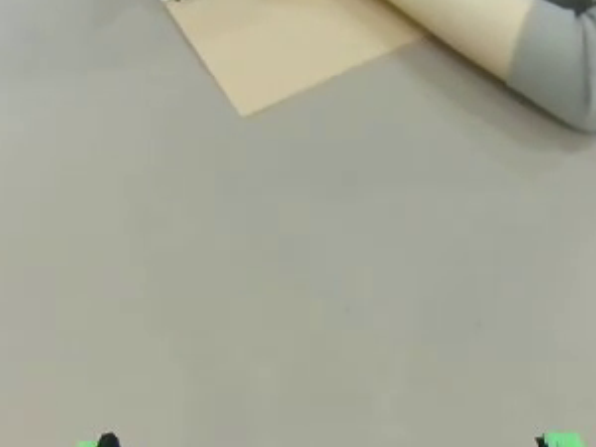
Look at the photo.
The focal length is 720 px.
Operator: What depth does the camera see the spot at pixel x=273, y=388 at? Use cm. Round it.
Robot: 47
Operator: What depth does the camera see the spot at pixel x=36, y=406 at? Use cm. Round it.
Robot: 45
Operator: What depth does the camera see the spot at pixel x=114, y=376 at? Use cm. Round it.
Robot: 47
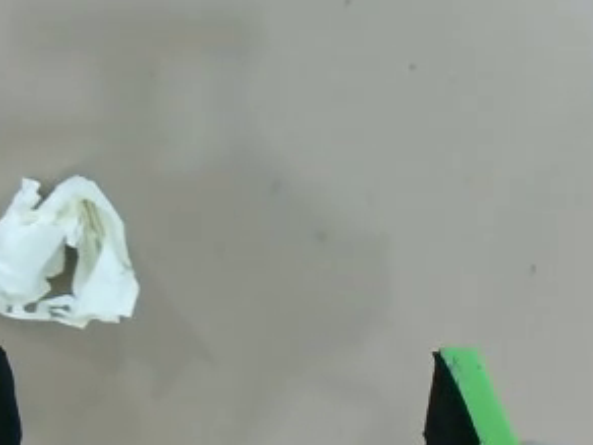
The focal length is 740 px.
Operator: What depth does the camera see the spot at pixel x=575, y=313 at? Use cm. Round it.
Robot: 30
Operator: What depth does the camera see the spot at pixel x=502, y=295 at? Use cm. Round it.
Robot: 29
Operator: What depth does the camera see the spot at pixel x=141, y=356 at? Use cm. Round it.
Robot: 26
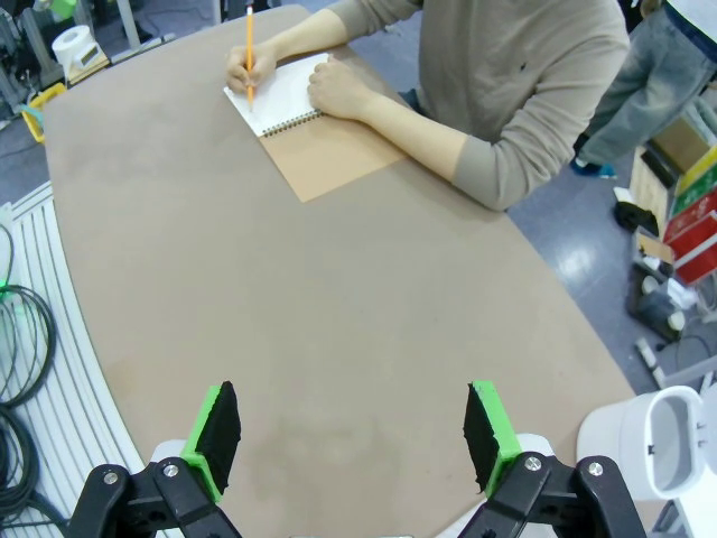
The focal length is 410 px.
Operator: What depth does the camera see the spot at pixel x=430, y=203 at? Use cm. Round it.
Robot: 58
Operator: What depth does the camera see the spot at pixel x=418, y=429 at? Use cm. Round it.
Robot: 45
Operator: What depth does the camera see the spot at pixel x=538, y=151 at? Use cm. Round it.
Robot: 51
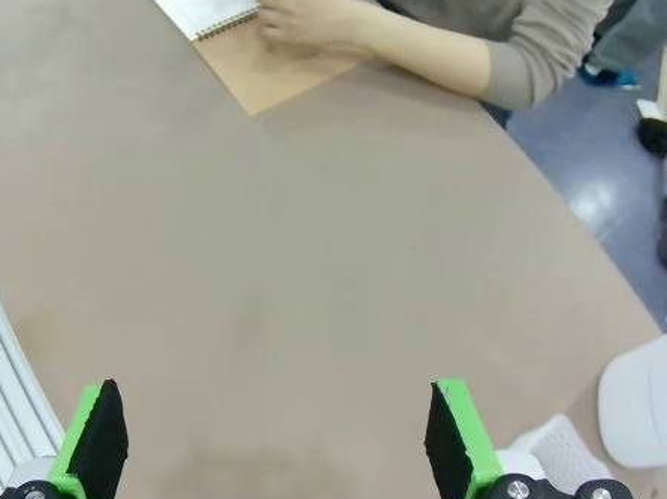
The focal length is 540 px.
Operator: What depth does the camera see the spot at pixel x=392, y=103 at? Use cm. Round it.
Robot: 64
Operator: What depth does the camera see the spot at pixel x=525, y=99 at? Use cm. Round it.
Robot: 65
Operator: What depth does the camera see the spot at pixel x=622, y=247 at? Use cm. Round it.
Robot: 172
